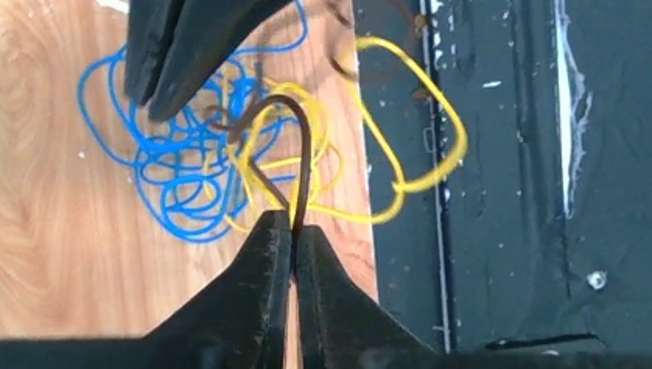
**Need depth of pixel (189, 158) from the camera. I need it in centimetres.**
33.0

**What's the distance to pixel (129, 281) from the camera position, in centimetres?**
33.8

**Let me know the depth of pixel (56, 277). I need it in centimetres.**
33.3

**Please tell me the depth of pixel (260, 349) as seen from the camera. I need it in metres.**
0.078

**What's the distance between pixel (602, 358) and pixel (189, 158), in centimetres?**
30.6

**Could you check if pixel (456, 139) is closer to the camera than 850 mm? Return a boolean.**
True

